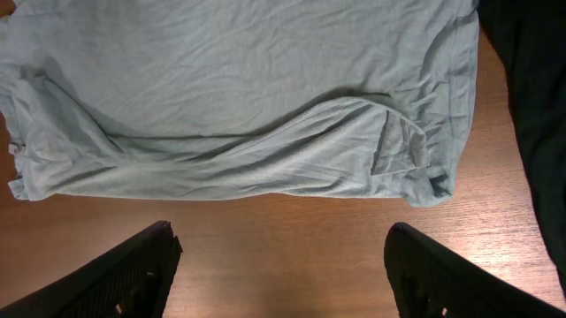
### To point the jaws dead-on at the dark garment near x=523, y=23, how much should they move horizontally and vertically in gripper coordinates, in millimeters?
252 millimeters right, 76 millimeters up

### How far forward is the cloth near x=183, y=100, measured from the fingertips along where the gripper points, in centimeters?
around 32.9 centimeters

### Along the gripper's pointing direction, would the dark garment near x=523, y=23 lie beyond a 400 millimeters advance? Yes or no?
no

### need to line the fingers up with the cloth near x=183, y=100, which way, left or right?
left

